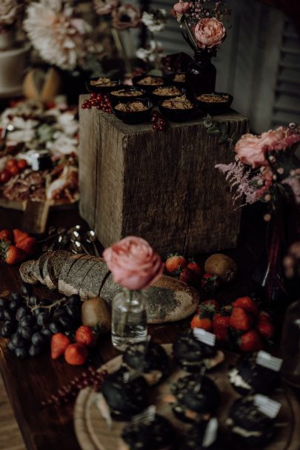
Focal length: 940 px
Estimate how far from the lens the small black vase at 201,74 is.
(a) 0.51 m
(b) 0.78 m
(c) 1.87 m
(d) 1.21 m
c
From where the camera stands, is the rustic wooden block at 158,183 or the red currant sprig at 76,387 closer?
(a) the rustic wooden block
(b) the red currant sprig
b
Length of the straight line joining the bread slice at 93,279 and the small black vase at 201,74?
(a) 0.46 m
(b) 0.77 m
(c) 0.28 m
(d) 1.27 m
a
Camera distance of the black ceramic bowl at 135,114?
(a) 1.05 m
(b) 3.02 m
(c) 1.78 m
(d) 0.62 m
c
How far from the camera would you say the bread slice at 93,279 is?
(a) 1.75 m
(b) 2.93 m
a
Which of these two is further from the camera: the glass vase at 129,319, pixel 57,15?
(a) the glass vase at 129,319
(b) pixel 57,15
b
Using depth, how far is the rustic wooden block at 158,183 from the glass vase at 129,319?
(a) 0.16 m
(b) 0.34 m
b
